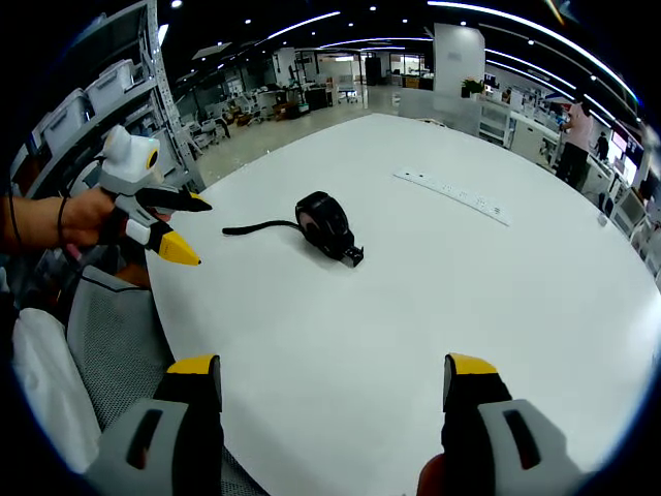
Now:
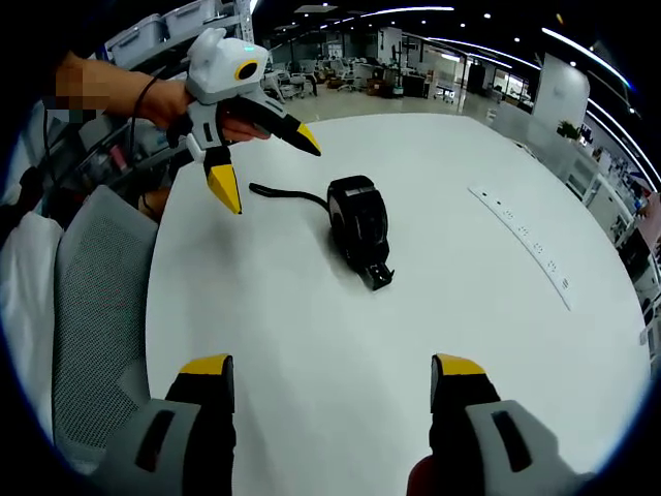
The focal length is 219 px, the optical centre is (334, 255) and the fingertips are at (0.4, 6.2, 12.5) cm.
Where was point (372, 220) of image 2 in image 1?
[337, 217]
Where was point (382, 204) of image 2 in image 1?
[338, 205]
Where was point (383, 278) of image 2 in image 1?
[358, 255]
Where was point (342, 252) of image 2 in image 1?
[321, 249]
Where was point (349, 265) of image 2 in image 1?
[329, 256]
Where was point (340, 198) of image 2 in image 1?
[310, 211]
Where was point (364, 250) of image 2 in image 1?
[337, 242]
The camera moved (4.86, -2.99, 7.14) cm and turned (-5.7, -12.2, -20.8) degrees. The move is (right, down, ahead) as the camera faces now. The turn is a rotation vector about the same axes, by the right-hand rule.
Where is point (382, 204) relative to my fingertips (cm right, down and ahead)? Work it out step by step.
Match in image 1: (338, 205)
Lens distortion: small
Corrected for the turn = (338, 205) rotated by (5.7, 12.2, 20.8) degrees = (408, 193)
Parallax in x = 408 - 382 = 26 px
Pixels from centre = 408 - 334 = 74 px
Depth = (focal length · move right - pixels from centre · move ahead) / parallax = (219 · 4.86 - 74 · 7.14) / 26 = (1064.34 - 528.36) / 26 = 535.98 / 26 = 20.6 cm
Right of the camera ≈ 4.7 cm
Down from the camera ≈ -5.0 cm
From the fingertips = (right, down, depth) - fingertips = (4.7, -5.0, 20.6) - (0.4, 6.2, 12.5) = (4.3, -11.2, 8.1) cm
If I closed now, would that point be between the fingertips? no
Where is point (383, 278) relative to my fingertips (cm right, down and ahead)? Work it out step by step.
Match in image 1: (358, 255)
Lens distortion: small
Corrected for the turn = (358, 255) rotated by (5.7, 12.2, 20.8) degrees = (409, 251)
Parallax in y = 251 - 278 = -27 px
Pixels from centre = 251 - 255 = -4 px
Depth = (focal length · move down - pixels from centre · move ahead) / parallax = (219 · (-2.99) - (-4) · 7.14) / (-27) = (-654.81 - (-28.56)) / (-27) = -626.25 / (-27) = 23.2 cm
Right of the camera = (x - centre x) · depth / focal length = (383 - 334) · 23.2 / 219 = 5.2 cm
Down from the camera = (y - centre y) · depth / focal length = (278 - 255) · 23.2 / 219 = 2.4 cm
From the fingertips = (right, down, depth) - fingertips = (5.2, 2.4, 23.2) - (0.4, 6.2, 12.5) = (4.8, -3.8, 10.7) cm
If I closed now, would that point be between the fingertips? no
